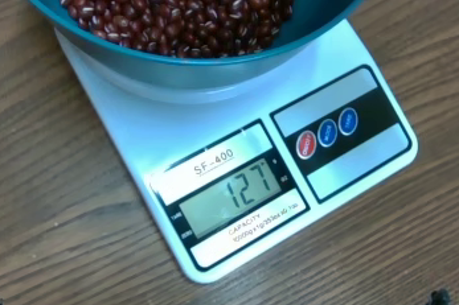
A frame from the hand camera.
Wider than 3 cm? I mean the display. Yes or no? no
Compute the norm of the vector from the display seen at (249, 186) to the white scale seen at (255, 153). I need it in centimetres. 1.8 cm
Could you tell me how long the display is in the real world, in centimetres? 5.1 cm
